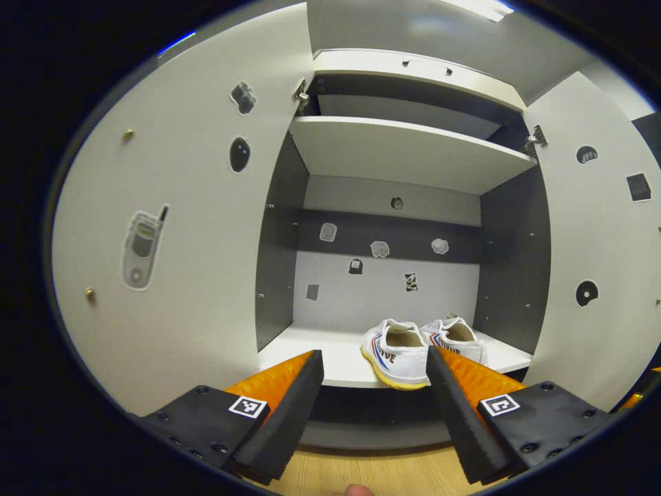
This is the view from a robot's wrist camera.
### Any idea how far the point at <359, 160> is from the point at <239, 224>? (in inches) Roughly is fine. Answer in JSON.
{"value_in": 13}

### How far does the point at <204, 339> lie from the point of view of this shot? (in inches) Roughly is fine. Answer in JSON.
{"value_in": 7}

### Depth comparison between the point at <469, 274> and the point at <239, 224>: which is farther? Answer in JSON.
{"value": "point at <469, 274>"}

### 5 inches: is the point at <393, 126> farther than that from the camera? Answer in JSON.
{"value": true}

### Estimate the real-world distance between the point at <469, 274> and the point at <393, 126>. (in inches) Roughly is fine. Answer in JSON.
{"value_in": 18}

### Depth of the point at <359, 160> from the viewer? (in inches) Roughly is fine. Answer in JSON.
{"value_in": 18}

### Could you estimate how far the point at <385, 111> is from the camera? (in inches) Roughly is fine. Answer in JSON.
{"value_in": 18}

